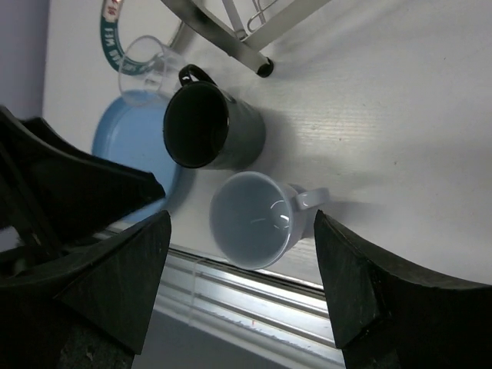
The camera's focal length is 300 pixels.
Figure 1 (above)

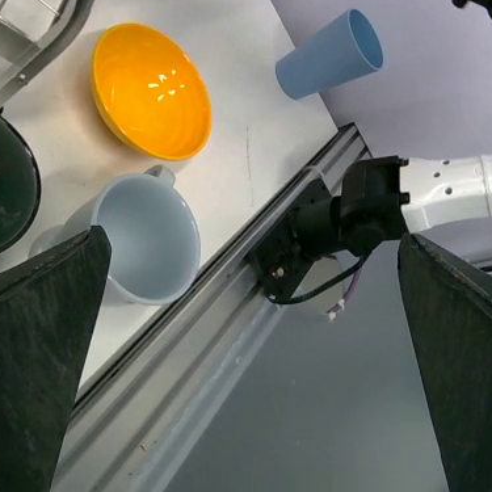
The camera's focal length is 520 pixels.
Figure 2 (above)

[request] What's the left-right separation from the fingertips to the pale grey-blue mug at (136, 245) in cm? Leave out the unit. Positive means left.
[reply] 9.5
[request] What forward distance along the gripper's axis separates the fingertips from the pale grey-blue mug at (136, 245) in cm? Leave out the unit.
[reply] 12.0
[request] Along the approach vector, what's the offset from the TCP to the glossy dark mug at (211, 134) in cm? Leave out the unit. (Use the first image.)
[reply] 21.6
